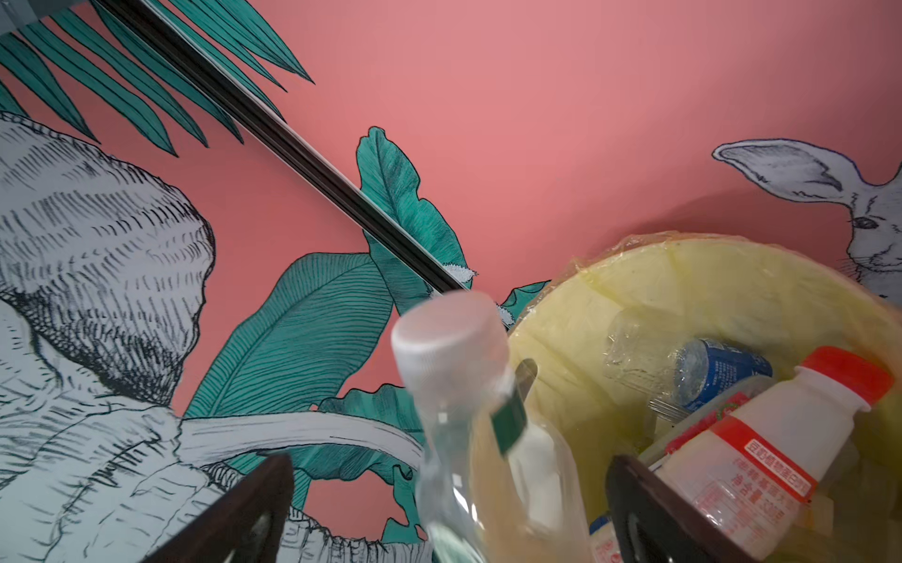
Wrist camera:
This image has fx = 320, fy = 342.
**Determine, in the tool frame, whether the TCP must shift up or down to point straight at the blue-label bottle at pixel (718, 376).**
down

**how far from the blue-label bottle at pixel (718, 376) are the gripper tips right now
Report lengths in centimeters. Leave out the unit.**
27.6

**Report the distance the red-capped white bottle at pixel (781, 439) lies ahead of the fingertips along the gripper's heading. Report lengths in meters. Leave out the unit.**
0.053

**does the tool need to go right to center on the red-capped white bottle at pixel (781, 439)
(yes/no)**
yes

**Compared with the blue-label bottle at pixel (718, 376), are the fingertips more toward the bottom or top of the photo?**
bottom

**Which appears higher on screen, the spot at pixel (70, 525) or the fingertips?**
the fingertips

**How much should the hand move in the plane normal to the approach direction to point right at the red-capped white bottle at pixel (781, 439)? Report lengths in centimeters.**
right by 17.9, down by 5.3

